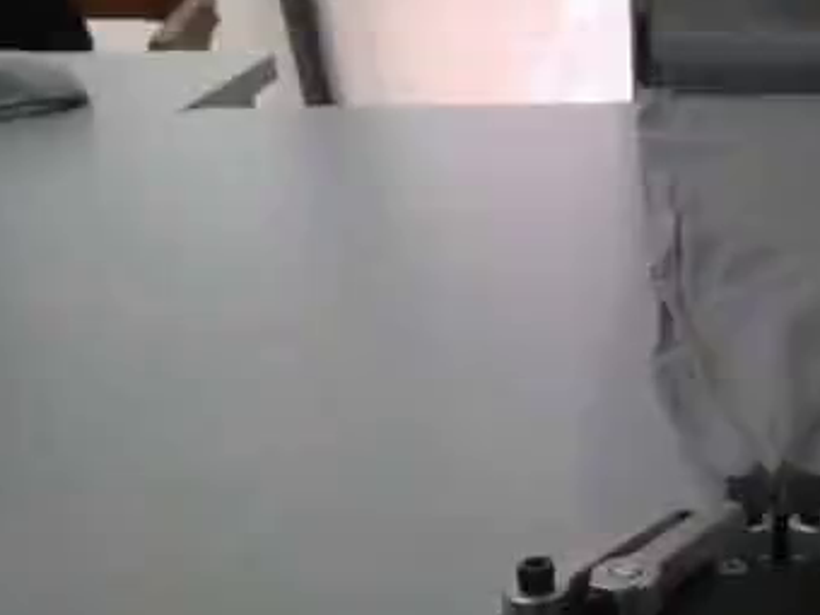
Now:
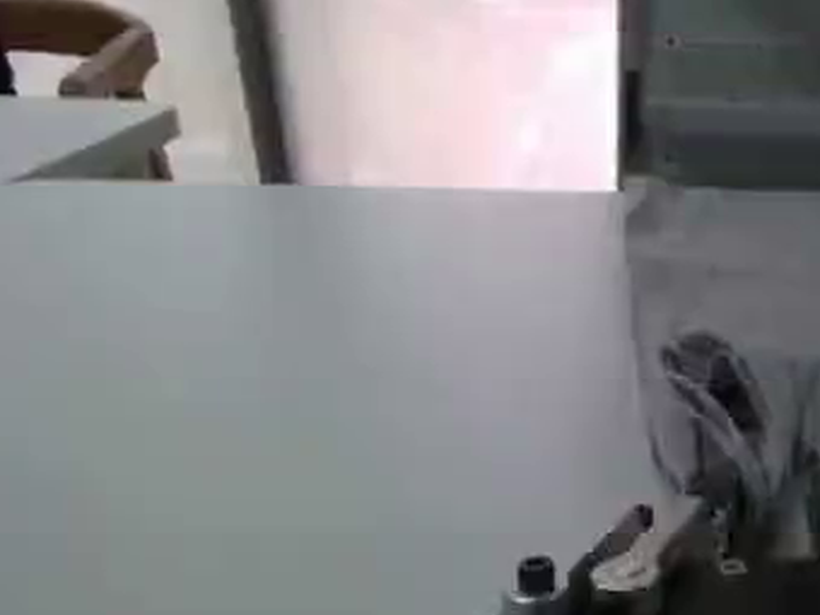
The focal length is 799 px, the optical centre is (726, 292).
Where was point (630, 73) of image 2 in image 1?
[639, 11]
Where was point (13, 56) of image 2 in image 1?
[90, 23]
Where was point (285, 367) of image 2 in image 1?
[413, 213]
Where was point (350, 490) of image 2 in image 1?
[471, 270]
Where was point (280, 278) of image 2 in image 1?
[393, 164]
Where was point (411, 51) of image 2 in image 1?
[439, 2]
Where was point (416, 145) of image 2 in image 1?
[448, 90]
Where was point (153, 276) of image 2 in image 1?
[305, 165]
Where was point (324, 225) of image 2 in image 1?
[414, 131]
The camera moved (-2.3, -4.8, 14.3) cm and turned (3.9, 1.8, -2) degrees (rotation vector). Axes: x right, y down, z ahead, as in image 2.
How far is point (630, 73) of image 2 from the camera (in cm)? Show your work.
Same point in image 1: (639, 11)
Lens distortion: small
Corrected for the turn = (639, 11) rotated by (-3.9, -1.8, 2) degrees = (624, 67)
Shift in x = 624 − 630 = -6 px, too small to triangulate
Estimated depth ≈ 88.6 cm
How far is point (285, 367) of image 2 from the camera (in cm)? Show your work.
Same point in image 1: (413, 213)
Lens distortion: small
Corrected for the turn = (413, 213) rotated by (-3.9, -1.8, 2) degrees = (387, 256)
Shift in y = 256 − 367 = -111 px
Pixels from centre = 256 − 292 = -36 px
Depth = (focal length × move down − pixels from centre × move ahead) ÷ shift = (799 × (-4.8) − (-36) × 14.3) ÷ (-111) = (-3835.2 − (-514.8)) ÷ (-111) = -3320.4 ÷ (-111) = 29.9 cm
